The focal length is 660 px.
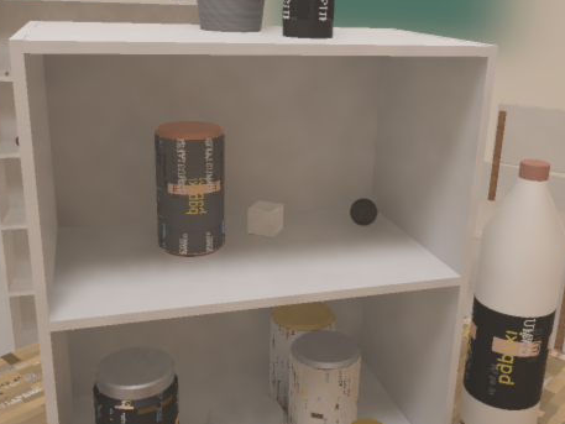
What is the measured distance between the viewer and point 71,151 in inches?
27.20

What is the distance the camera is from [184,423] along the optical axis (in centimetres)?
74.0

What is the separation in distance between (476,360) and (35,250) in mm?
483

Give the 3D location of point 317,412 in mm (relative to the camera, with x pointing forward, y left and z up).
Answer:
(673, -35, -204)

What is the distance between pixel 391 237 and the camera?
0.707m

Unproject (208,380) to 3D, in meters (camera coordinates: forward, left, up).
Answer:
(0.820, 0.091, -0.207)

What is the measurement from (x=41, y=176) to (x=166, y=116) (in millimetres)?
197

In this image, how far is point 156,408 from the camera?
60.0 cm

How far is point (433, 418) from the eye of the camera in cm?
68.9

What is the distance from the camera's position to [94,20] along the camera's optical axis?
7.107ft

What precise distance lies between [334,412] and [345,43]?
1.218ft

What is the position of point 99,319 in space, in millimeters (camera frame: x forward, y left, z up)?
(529, 144, -85)

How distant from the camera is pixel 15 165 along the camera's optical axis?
2.259 m

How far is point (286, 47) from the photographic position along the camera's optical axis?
0.500 meters

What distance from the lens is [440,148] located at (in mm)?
636
